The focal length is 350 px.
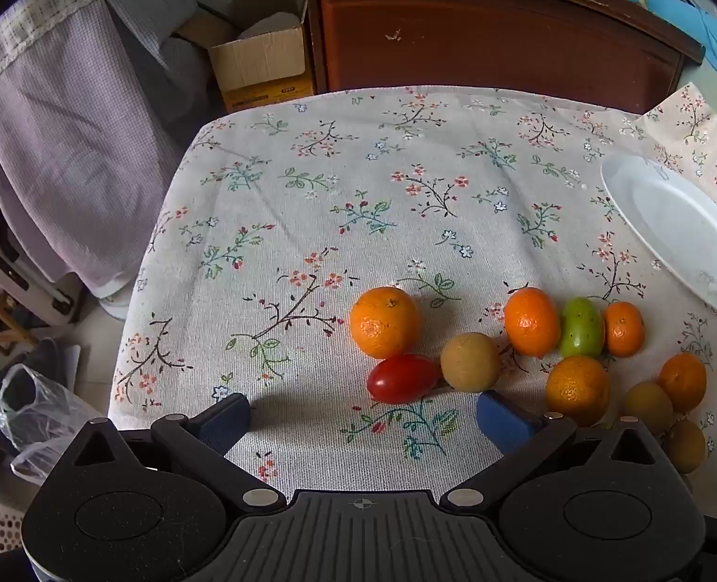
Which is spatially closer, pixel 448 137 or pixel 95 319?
pixel 448 137

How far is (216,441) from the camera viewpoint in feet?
0.350

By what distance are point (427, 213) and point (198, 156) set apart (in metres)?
0.205

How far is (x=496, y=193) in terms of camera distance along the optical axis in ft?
0.729

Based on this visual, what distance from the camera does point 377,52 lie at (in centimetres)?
27.2

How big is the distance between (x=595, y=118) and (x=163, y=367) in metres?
0.469

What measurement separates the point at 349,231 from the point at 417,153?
0.098 meters

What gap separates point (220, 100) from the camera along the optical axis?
42.2 cm

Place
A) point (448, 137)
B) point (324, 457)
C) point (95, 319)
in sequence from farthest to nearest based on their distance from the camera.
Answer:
point (95, 319), point (448, 137), point (324, 457)

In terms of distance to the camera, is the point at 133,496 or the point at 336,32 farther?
the point at 336,32

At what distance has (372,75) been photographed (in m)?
0.292

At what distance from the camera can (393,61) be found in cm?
28.1

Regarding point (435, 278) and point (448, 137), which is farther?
point (448, 137)

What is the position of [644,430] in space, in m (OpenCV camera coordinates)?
(0.084, 0.039, 0.070)

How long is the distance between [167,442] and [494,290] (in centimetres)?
16.9

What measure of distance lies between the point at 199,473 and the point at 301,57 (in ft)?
1.491

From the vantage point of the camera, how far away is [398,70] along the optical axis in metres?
0.290

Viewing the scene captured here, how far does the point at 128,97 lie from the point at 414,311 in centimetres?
40.4

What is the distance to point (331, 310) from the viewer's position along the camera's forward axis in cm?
18.0

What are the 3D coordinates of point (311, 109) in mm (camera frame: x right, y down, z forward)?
(-45, -172, 297)

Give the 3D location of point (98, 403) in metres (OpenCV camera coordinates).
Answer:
(-0.464, 0.192, 0.470)

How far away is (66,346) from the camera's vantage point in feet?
1.748

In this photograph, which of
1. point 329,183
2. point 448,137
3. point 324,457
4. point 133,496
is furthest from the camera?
point 448,137
